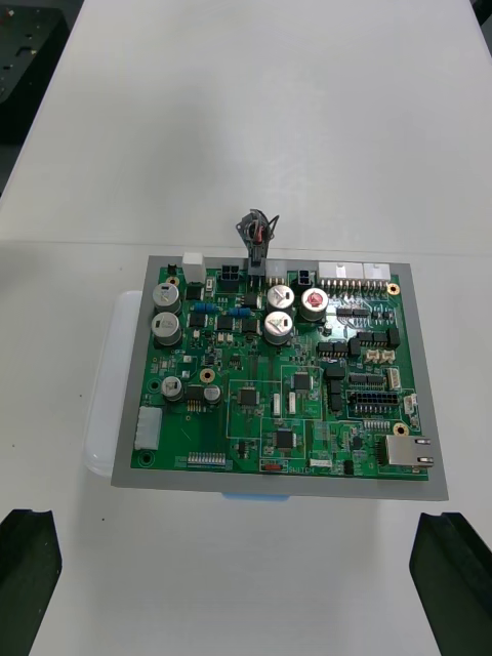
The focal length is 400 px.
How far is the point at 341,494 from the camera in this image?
0.747 feet

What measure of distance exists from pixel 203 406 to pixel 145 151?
1.444 ft

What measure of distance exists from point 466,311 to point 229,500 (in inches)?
12.53

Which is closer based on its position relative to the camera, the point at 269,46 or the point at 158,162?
the point at 158,162

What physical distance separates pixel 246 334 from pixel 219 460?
0.272 feet

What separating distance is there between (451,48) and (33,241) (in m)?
0.729

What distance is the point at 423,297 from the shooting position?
44.3 cm

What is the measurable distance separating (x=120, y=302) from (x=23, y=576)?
0.854 ft

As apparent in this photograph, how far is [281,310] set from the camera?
264 mm

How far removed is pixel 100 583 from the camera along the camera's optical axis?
13.04 inches

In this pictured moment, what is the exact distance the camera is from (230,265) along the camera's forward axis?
0.278 m

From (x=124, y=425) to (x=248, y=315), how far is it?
107 mm

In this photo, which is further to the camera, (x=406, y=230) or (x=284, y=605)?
(x=406, y=230)

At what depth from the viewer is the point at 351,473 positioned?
23.0 centimetres

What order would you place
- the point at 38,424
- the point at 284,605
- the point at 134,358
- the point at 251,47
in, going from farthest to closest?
1. the point at 251,47
2. the point at 38,424
3. the point at 284,605
4. the point at 134,358

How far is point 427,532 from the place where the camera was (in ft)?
0.308

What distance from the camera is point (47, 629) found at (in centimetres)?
31.7

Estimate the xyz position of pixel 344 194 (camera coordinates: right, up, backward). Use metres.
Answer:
(0.134, 0.174, -0.517)

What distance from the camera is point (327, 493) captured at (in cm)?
22.8

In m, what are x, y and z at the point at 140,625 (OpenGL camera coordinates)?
(-0.079, -0.237, -0.318)

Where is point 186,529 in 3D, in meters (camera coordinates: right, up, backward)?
(-0.047, -0.175, -0.350)

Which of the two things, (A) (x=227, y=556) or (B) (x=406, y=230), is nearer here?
(A) (x=227, y=556)

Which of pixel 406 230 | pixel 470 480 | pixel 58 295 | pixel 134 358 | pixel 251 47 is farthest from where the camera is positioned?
pixel 251 47
